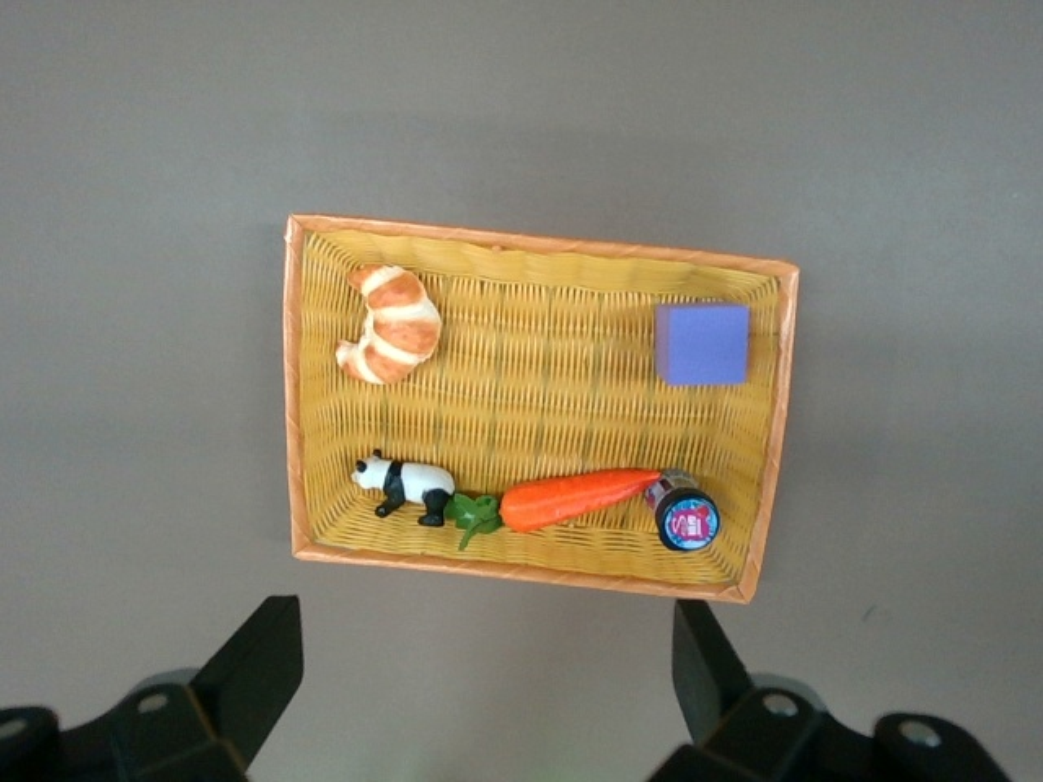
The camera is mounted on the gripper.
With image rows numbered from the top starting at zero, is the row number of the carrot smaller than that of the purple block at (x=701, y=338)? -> no
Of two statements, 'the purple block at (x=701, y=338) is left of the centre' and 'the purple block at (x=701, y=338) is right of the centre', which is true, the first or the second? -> the second
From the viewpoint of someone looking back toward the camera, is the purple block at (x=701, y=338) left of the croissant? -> yes
